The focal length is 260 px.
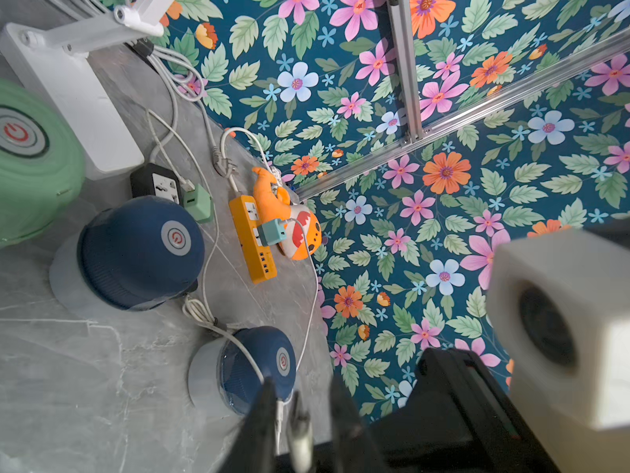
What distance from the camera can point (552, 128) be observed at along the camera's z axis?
2.219 ft

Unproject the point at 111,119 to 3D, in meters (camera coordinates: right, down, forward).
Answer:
(-0.238, -0.127, 0.300)

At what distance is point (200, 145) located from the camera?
476 mm

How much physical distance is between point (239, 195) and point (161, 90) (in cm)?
20.2

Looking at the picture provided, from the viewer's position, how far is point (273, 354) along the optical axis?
0.964 ft

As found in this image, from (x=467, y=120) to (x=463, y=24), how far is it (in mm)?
271

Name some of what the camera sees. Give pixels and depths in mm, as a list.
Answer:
- glossy orange shark toy (301, 250): 612 mm
- flat metal USB plug (298, 425): 90 mm
- white lead (241, 347): 284 mm

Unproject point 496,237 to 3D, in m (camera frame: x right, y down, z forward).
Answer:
(0.453, 0.003, 0.675)

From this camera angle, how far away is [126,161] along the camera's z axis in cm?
30.3

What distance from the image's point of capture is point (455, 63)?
1.982 ft

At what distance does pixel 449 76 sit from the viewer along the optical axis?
63.2cm

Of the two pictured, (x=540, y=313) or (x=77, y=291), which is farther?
(x=77, y=291)

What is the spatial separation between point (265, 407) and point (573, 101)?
3.114 ft

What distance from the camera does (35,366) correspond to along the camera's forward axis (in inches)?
7.82

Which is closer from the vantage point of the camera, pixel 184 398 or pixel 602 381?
pixel 602 381

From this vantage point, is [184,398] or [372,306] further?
[372,306]

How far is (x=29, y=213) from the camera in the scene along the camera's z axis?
5.75 inches

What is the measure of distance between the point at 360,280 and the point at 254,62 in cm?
58.1
